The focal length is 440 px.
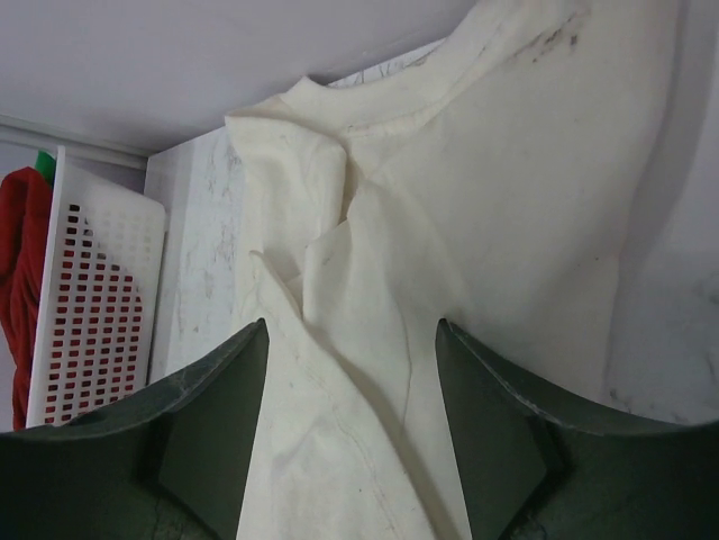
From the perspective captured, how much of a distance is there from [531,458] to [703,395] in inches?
2.14

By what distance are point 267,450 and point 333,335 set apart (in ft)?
0.311

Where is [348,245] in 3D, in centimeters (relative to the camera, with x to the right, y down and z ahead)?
(-0.4, -1.1, 18.6)

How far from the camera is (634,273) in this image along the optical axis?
11.0 centimetres

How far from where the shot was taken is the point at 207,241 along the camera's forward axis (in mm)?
367

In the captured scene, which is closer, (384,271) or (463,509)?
(463,509)

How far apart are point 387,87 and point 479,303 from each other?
0.103 m

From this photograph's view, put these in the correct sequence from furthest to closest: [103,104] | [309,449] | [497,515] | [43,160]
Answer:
1. [43,160]
2. [103,104]
3. [309,449]
4. [497,515]

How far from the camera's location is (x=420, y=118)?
166 mm

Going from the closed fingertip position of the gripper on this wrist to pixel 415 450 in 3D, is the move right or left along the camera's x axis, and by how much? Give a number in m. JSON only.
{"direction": "right", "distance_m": 0.022}

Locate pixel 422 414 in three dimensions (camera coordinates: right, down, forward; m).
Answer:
(0.023, 0.050, 0.154)

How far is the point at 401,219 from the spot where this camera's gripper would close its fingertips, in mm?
46

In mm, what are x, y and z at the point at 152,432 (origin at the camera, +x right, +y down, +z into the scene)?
(-32, 25, 67)

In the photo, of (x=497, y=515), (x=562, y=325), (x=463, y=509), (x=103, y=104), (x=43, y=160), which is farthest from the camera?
(x=43, y=160)

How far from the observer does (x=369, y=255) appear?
17.5 centimetres

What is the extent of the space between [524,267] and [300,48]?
155mm

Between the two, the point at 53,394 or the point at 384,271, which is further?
the point at 53,394

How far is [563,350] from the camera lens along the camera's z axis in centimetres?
11.8

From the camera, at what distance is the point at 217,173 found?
14.23 inches

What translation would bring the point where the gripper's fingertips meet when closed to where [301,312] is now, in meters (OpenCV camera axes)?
(-0.024, -0.002, 0.054)

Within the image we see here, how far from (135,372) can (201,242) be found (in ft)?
0.611

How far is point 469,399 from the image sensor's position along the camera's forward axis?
111 millimetres

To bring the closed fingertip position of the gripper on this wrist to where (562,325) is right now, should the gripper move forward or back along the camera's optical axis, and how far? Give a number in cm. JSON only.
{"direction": "back", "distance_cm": 3.1}

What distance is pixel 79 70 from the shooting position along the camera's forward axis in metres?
0.296

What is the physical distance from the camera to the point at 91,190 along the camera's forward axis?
15.75 inches

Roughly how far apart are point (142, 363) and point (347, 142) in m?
0.382

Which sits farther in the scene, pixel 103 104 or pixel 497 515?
pixel 103 104
